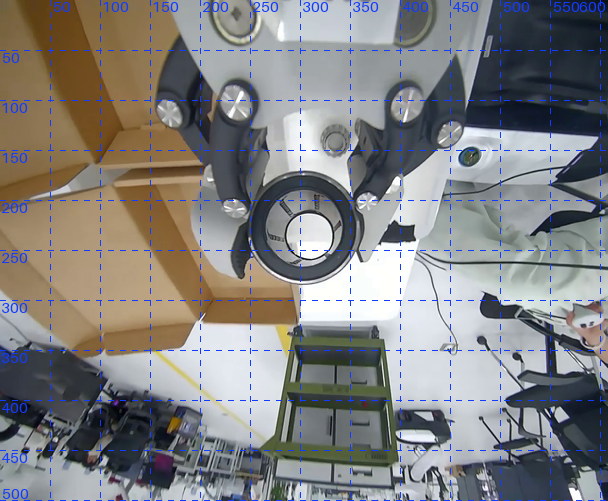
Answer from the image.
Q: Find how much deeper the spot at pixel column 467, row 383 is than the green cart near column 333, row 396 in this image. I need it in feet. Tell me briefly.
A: Approximately 2.8 feet.
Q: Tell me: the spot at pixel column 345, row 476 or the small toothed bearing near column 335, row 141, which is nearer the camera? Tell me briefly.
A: The small toothed bearing near column 335, row 141 is in front.
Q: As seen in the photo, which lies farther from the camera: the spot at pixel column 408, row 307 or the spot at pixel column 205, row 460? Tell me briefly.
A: The spot at pixel column 205, row 460, I'd say.
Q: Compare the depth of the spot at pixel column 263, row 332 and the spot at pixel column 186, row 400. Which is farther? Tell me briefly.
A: That would be the spot at pixel column 186, row 400.
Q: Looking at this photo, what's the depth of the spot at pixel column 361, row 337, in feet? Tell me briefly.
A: Close to 5.8 feet.
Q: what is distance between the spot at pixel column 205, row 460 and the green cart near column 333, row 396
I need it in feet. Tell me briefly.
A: About 16.5 feet.
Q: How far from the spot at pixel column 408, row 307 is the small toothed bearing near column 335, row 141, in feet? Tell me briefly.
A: ~4.7 feet
